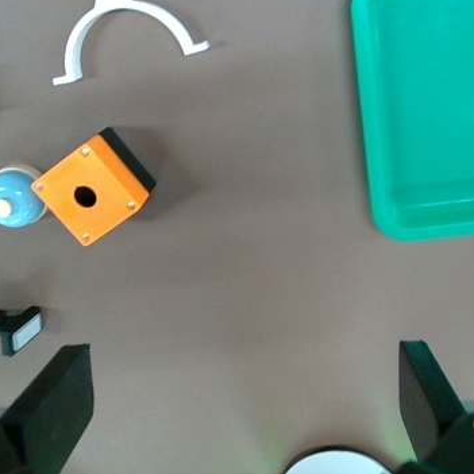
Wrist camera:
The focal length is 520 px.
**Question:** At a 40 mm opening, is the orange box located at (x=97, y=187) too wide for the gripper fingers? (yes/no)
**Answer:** Yes.

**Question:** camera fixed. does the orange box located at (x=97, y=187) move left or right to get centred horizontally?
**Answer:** right

